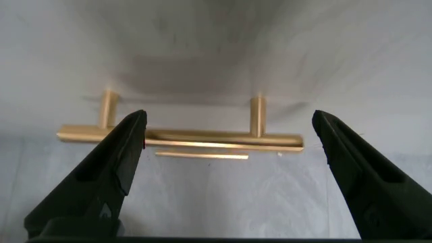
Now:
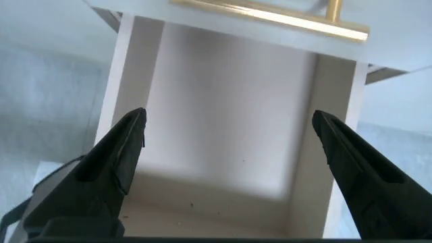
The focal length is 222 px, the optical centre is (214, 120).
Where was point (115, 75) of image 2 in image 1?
out of view
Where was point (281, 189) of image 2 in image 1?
out of view
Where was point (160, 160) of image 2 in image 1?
out of view
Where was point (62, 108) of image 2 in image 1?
out of view
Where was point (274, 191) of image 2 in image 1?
out of view
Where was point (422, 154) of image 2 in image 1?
out of view
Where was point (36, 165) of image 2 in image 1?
out of view
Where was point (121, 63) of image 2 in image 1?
out of view
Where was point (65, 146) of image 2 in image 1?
out of view
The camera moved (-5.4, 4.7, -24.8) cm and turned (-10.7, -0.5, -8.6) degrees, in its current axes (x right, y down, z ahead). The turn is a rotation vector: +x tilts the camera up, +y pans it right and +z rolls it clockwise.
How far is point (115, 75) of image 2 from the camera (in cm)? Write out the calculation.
In image 1: out of view, so can't triangulate
Depth ≈ 30.6 cm
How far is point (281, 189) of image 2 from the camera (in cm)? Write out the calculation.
In image 1: out of view, so can't triangulate
Depth ≈ 45.1 cm
